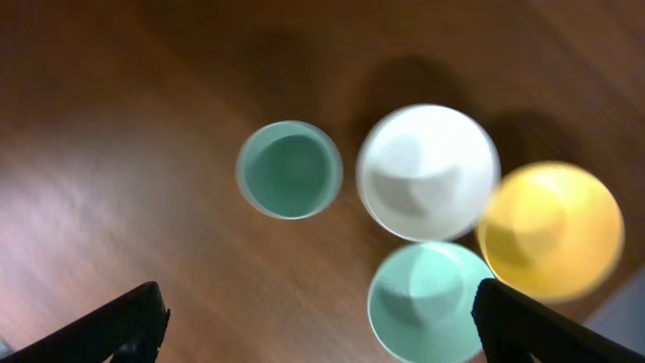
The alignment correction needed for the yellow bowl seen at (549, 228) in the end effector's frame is 22.9 cm to the right and 11.3 cm down.
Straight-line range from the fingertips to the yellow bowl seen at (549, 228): 32.6 cm.
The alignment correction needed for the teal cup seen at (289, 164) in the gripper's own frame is 3.4 cm to the left and 5.9 cm down.
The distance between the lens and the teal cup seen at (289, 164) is 33.6 cm.
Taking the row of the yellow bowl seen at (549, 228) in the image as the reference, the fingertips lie below it.
